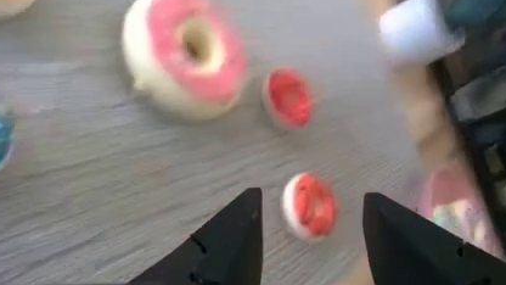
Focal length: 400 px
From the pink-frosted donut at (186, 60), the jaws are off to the right as seen in the photo.
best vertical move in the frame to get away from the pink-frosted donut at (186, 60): down
